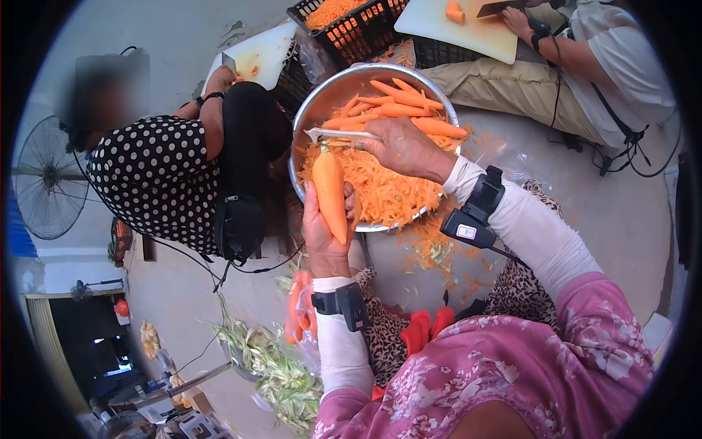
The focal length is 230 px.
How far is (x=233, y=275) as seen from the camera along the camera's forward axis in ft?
3.290

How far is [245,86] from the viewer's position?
1.631 ft

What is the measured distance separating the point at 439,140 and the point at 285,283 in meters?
0.786

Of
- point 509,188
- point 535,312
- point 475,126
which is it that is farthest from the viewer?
point 475,126

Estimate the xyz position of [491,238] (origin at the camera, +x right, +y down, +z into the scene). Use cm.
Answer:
(17.1, 3.0, 23.8)

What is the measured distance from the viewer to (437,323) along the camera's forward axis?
456mm

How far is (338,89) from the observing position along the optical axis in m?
0.758

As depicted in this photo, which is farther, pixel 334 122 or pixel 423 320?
pixel 334 122

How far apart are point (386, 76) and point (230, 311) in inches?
53.85

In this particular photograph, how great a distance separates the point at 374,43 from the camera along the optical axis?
726 millimetres

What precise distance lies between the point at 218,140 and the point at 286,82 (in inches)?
17.55

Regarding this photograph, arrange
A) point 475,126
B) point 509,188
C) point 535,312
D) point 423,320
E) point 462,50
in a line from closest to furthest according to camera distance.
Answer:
point 509,188 < point 535,312 < point 423,320 < point 462,50 < point 475,126

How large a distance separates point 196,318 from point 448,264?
161.1 centimetres

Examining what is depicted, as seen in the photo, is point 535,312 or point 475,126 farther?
point 475,126

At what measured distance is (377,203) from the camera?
62.2 cm

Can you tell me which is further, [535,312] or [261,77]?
[261,77]

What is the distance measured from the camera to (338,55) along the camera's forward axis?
724 millimetres

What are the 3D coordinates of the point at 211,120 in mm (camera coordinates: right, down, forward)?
(-351, -233, 447)

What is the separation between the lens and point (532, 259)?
8.23 inches

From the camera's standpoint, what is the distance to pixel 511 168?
56.6 centimetres

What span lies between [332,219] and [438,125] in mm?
449

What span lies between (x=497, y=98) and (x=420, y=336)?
0.691 metres

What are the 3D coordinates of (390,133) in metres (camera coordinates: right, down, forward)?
(0.048, -0.100, 0.266)
